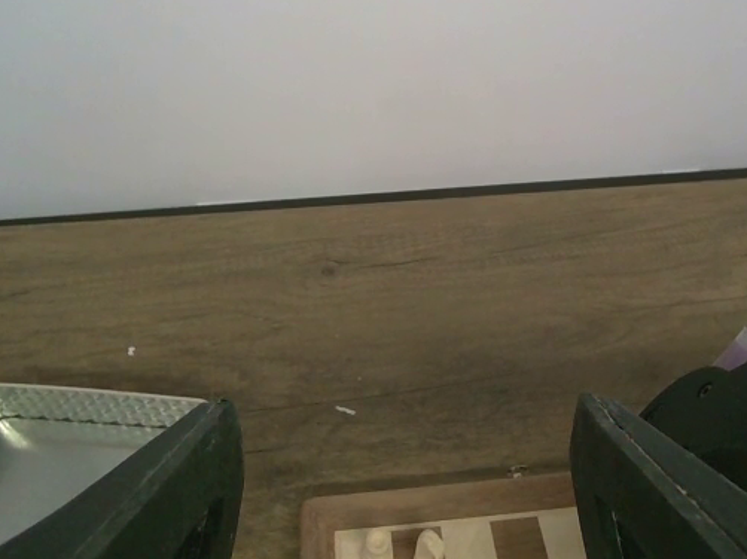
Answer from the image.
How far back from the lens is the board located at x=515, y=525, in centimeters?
Roughly 35.8 cm.
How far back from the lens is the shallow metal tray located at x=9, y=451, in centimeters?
Roughly 40.6 cm.
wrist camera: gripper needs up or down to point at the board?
Down.
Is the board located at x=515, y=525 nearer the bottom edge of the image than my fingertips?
Yes.
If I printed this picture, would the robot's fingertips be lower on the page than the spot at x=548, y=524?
No.
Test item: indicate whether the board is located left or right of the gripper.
Right.
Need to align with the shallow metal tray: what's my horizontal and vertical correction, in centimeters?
28.0 cm to the left and 24.6 cm down.
